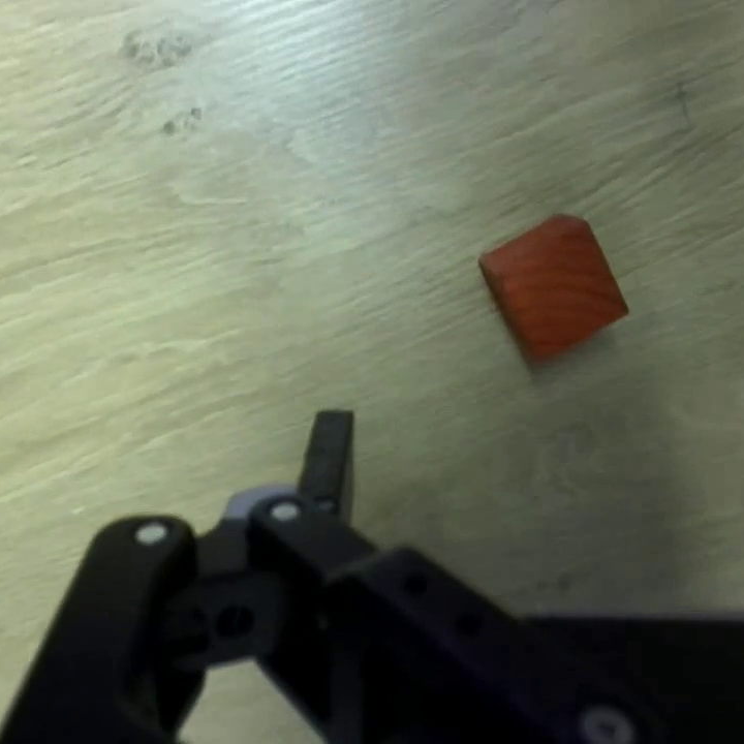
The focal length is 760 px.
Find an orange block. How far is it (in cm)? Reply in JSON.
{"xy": [547, 272], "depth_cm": 27.7}
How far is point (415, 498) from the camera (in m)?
0.332
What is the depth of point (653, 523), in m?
0.343
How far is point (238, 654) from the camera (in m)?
0.117
